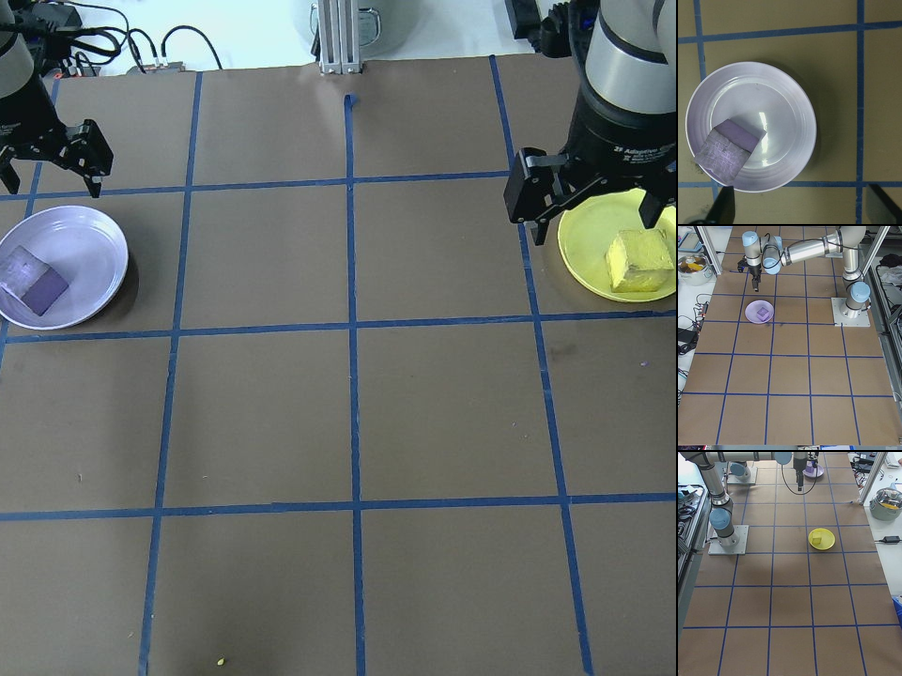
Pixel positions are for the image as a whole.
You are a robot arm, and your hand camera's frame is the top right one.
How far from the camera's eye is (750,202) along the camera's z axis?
0.368 m

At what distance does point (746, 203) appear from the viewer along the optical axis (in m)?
0.369

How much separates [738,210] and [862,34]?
0.347m

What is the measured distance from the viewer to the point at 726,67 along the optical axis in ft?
1.018

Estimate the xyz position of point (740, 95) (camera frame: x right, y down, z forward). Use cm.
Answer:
(-7.8, -2.6, 33.7)

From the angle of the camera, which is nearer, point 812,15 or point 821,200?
point 812,15

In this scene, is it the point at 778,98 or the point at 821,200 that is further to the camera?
the point at 821,200

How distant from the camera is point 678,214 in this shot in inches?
15.08

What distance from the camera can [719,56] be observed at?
334 millimetres

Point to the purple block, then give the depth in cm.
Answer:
[728, 149], 29.5 cm

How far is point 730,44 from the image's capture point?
0.330m

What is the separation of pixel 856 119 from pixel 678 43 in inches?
11.96

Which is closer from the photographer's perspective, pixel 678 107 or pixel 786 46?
pixel 786 46

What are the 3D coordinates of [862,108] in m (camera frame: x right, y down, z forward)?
(0.110, -0.005, 0.330)

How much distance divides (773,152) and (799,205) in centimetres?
9.9

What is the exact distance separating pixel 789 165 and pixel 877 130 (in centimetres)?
14.5

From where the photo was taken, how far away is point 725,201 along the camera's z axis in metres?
0.124

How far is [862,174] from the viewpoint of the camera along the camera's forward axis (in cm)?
34.6

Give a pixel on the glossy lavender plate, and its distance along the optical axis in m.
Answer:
(750, 126), 0.345 m
